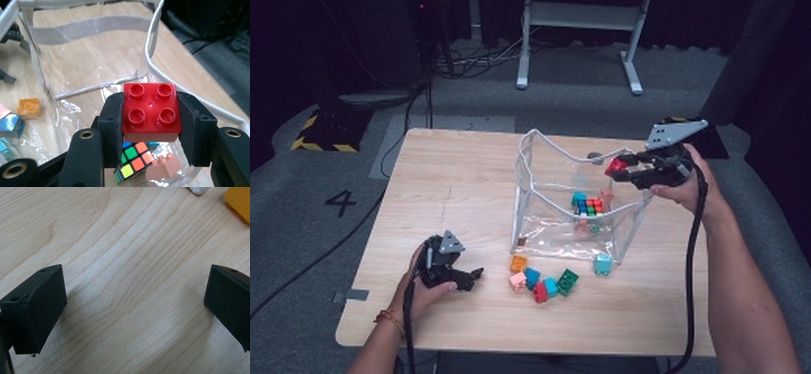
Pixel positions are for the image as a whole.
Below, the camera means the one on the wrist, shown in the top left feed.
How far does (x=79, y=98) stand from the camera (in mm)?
360

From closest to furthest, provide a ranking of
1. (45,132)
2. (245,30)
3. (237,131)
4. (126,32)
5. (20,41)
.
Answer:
(237,131), (45,132), (20,41), (126,32), (245,30)

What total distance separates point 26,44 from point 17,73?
0.07m

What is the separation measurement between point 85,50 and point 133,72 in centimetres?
13.7

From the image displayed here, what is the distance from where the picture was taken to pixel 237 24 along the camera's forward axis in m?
1.47

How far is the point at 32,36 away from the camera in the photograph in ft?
0.68

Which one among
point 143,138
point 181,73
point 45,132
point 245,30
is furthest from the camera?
point 245,30

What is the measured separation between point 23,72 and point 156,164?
338 millimetres

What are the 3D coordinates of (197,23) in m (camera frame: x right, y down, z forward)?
(0.648, -0.620, 1.463)

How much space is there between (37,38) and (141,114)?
0.596 feet

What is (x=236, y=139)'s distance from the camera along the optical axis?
0.197 ft

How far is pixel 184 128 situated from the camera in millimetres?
84

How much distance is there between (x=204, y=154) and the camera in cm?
7.2

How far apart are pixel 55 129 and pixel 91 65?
6.75 inches

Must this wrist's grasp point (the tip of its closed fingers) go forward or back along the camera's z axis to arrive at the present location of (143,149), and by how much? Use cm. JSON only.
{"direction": "forward", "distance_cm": 14.3}

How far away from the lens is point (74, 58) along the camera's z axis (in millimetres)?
423

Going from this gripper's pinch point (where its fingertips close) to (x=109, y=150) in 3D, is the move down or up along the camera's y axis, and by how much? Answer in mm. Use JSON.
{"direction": "down", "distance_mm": 18}

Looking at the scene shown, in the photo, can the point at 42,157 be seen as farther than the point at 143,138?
Yes

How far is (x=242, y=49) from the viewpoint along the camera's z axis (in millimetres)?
1570

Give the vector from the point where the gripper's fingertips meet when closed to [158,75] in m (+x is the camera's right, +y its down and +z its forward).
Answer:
(0.016, -0.023, 0.049)

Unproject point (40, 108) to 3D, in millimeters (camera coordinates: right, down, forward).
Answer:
(-160, 29, 332)

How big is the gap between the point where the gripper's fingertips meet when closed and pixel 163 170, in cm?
15.5

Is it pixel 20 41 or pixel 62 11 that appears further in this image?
pixel 62 11

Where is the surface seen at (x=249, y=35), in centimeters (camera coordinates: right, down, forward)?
(131.3, -61.4, 169.9)

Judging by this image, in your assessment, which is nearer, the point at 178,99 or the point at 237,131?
the point at 237,131

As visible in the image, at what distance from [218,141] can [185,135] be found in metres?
0.02

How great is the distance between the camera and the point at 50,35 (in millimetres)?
212
